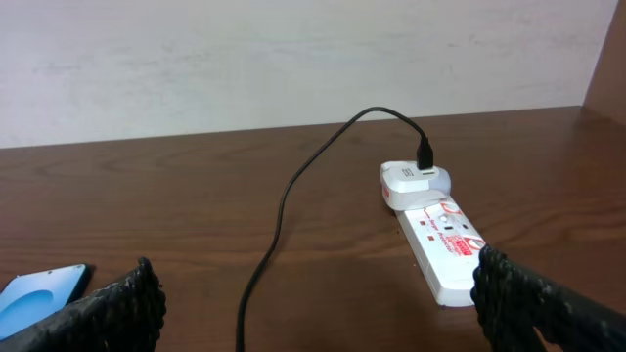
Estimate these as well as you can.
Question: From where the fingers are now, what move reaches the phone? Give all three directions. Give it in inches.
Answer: 10.2 inches to the left; 6.1 inches down; 5.9 inches forward.

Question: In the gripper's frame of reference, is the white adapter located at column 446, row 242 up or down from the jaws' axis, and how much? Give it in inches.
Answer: 4.3 inches down.

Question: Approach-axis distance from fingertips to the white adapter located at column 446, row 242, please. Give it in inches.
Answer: 6.8 inches.

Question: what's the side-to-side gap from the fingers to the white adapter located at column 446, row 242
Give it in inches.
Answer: 5.0 inches to the right.

